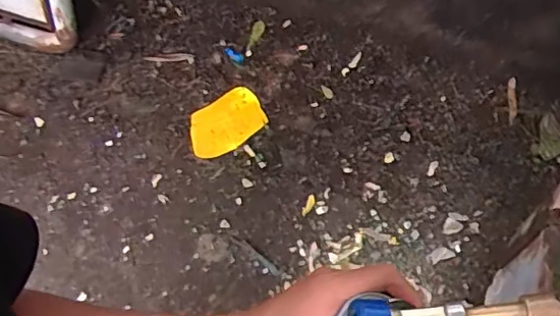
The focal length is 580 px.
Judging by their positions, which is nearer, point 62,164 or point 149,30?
point 62,164

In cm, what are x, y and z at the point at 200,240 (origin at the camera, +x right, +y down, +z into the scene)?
(-19.6, 20.1, 142.5)

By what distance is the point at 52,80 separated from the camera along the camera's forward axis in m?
1.547

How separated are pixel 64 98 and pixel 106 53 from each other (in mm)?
182

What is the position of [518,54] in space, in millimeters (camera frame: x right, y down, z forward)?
(630, -273, 1533)

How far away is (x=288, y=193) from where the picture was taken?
57.87 inches

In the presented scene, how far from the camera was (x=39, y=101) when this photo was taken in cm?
152.5

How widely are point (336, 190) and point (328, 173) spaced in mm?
48

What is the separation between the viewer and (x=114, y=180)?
147.0cm

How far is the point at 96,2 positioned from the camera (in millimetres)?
1585

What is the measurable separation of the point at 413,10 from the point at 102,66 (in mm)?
845

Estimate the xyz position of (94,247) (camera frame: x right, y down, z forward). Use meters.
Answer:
(-0.449, 0.215, 1.404)

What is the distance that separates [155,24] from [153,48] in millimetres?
90

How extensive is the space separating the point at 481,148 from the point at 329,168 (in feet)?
1.360

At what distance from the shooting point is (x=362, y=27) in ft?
5.239

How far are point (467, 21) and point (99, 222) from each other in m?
1.065

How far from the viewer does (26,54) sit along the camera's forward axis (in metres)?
1.553

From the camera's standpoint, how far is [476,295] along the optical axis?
1.385 metres

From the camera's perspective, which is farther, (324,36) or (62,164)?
(324,36)

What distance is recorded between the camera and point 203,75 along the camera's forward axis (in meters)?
1.581
